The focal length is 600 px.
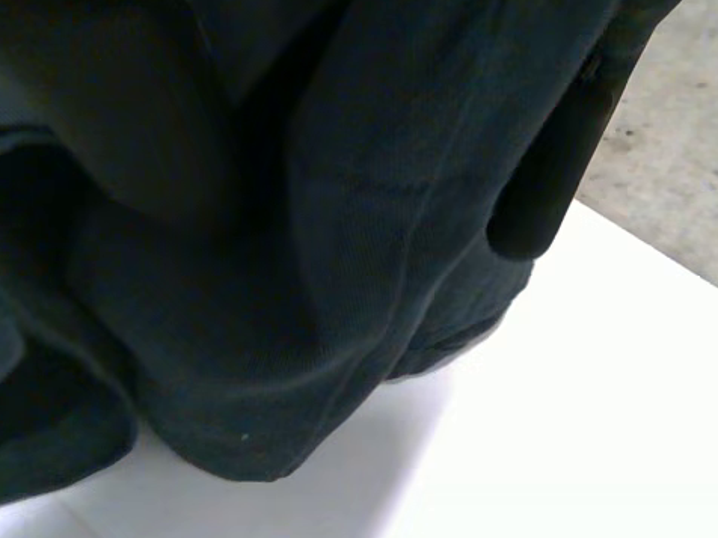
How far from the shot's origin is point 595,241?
0.540m

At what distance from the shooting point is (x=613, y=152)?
56.9 centimetres

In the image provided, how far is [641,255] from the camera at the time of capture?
1.807ft

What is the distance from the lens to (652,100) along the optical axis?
1.775 feet

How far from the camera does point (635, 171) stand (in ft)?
1.856

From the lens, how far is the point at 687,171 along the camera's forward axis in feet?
1.794

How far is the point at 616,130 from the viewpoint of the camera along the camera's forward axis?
1.842 feet
